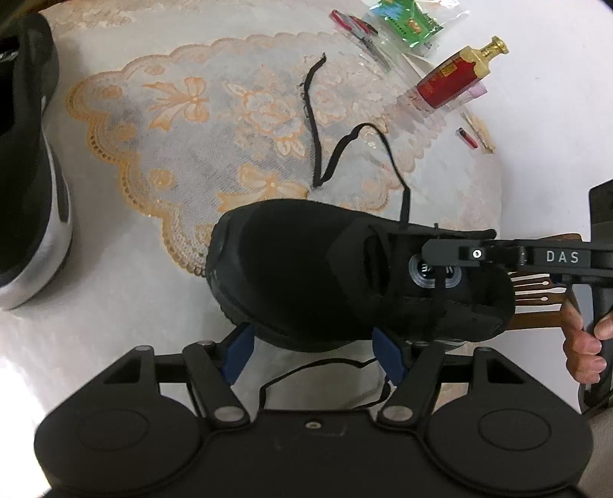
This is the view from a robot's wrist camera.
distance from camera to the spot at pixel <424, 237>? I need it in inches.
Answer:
Around 7 in.
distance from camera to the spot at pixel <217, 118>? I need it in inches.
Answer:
Around 9 in.
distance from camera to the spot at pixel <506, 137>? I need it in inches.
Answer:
Around 30 in.
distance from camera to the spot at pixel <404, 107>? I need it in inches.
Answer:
Around 18 in.
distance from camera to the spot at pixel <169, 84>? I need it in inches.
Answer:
Around 8 in.
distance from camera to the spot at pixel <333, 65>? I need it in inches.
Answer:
Around 15 in.
